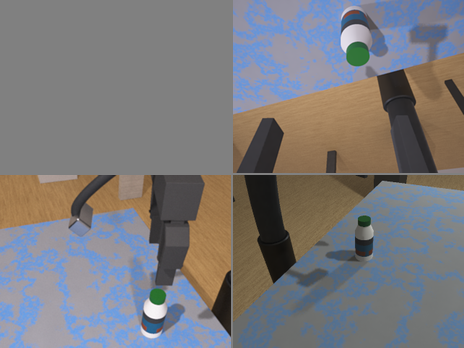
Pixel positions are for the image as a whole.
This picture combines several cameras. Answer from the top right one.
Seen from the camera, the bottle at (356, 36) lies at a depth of 201 mm.
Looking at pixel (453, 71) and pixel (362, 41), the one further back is pixel (453, 71).
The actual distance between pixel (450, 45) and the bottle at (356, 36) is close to 227 mm.
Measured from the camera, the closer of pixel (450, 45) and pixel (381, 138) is pixel (450, 45).
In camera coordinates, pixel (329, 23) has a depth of 276 mm.
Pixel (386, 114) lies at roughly 1865 mm from the camera.
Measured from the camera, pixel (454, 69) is 1348 mm away.
